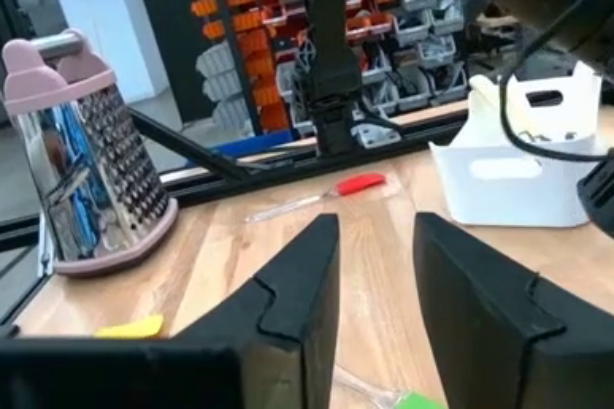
The grater appears at a camera distance of 54.8 centimeters.
End to end, the grater spans about 25.9 centimeters.
